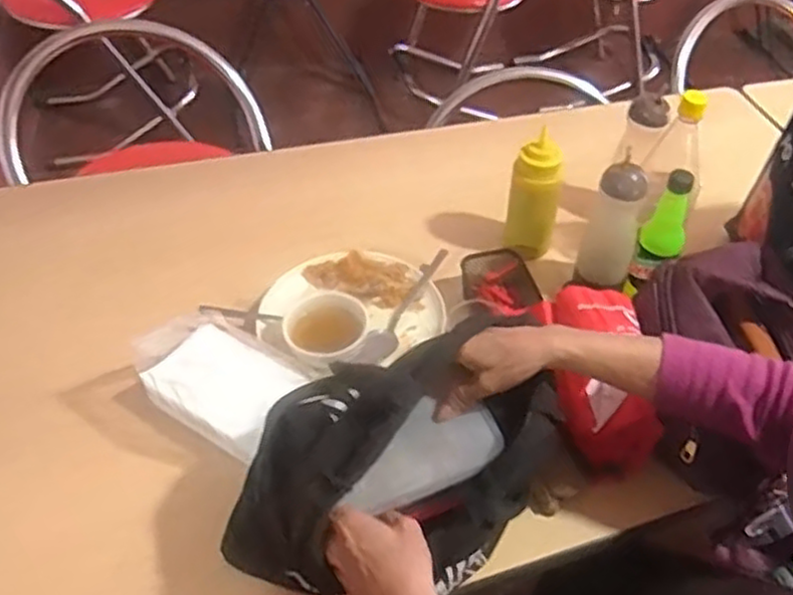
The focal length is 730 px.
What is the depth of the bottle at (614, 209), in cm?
94.1
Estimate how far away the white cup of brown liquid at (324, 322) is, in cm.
87.7
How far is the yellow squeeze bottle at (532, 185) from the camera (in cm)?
99.4
